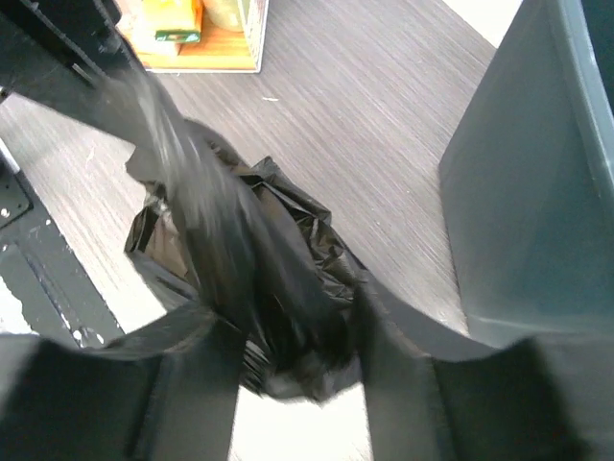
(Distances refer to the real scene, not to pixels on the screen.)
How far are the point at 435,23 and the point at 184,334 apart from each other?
67.6 centimetres

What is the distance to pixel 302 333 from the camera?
0.13 metres

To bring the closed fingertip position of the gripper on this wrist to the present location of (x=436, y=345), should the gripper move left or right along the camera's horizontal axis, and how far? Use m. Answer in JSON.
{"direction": "right", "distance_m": 0.028}

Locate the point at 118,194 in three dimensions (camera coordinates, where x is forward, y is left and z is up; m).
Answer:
(0.566, 0.288, 0.054)

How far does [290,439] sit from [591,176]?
0.44m

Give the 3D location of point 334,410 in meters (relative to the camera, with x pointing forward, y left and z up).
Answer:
(0.484, -0.034, -0.233)

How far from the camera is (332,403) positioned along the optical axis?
48.6 centimetres

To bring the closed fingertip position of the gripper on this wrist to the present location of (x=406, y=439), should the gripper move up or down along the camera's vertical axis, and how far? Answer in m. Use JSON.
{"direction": "down", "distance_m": 0.025}

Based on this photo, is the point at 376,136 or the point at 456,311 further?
the point at 376,136

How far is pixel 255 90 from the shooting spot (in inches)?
23.35

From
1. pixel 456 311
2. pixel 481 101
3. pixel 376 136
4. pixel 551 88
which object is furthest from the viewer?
pixel 376 136

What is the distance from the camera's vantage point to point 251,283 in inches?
4.75

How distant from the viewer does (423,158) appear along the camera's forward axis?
1.814 ft

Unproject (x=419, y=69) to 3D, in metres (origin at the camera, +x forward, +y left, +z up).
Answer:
(0.586, -0.175, 0.252)

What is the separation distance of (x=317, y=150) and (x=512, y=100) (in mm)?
314

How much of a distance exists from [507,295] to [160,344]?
1.121 feet

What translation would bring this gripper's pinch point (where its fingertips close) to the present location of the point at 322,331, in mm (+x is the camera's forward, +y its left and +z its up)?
(-18, -8, -17)

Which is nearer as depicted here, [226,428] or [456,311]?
[226,428]

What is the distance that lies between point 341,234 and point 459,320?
19.5cm

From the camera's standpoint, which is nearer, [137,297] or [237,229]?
[237,229]

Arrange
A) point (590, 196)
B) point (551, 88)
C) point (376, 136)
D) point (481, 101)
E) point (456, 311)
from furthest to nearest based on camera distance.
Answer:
point (376, 136) > point (456, 311) > point (481, 101) > point (551, 88) > point (590, 196)

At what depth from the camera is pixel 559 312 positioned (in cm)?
25.7

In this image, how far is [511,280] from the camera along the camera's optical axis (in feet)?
1.06

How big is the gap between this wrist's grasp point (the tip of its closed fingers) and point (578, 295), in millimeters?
190

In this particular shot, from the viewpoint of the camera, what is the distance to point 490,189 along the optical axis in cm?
34.6

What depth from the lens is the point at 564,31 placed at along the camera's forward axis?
0.668 ft

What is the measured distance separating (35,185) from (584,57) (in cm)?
68.6
